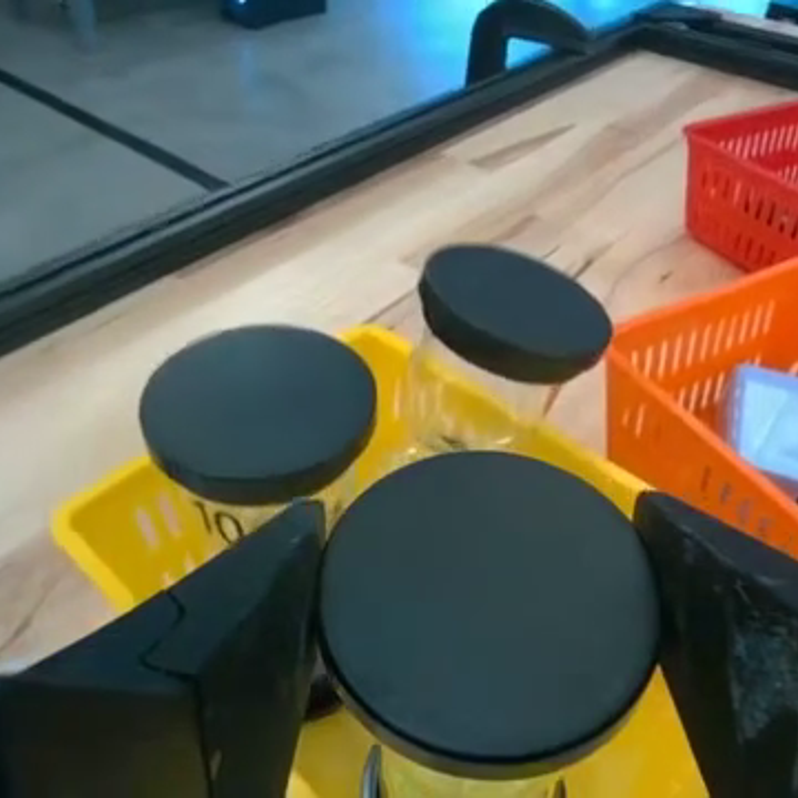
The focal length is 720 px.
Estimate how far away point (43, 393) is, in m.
0.286
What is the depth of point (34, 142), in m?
2.462
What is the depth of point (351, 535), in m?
0.099
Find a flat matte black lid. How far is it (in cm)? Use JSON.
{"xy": [477, 604], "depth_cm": 9.2}
